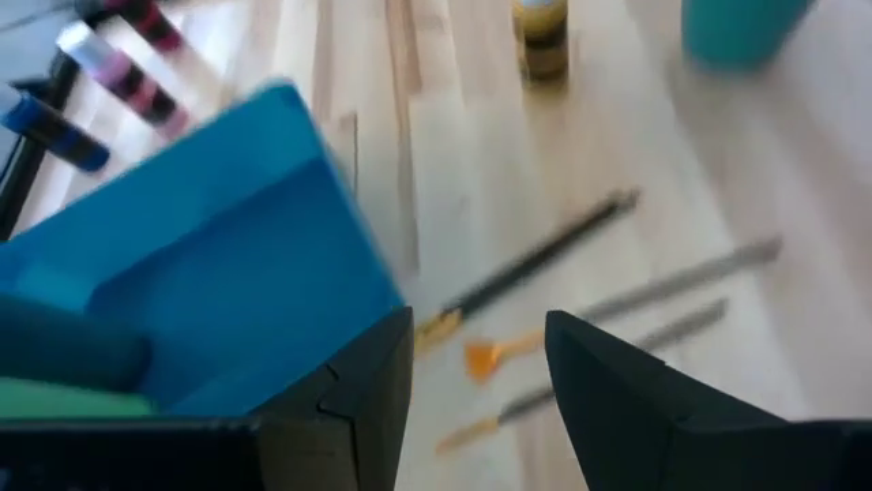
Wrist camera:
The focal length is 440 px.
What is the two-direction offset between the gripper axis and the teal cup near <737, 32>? It's 16.4 centimeters right and 8.8 centimeters up.
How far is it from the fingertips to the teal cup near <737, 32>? Looks like 26.5 centimeters.
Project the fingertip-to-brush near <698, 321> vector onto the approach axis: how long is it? Approx. 10.4 centimeters.
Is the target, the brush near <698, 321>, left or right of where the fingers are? Should be right.
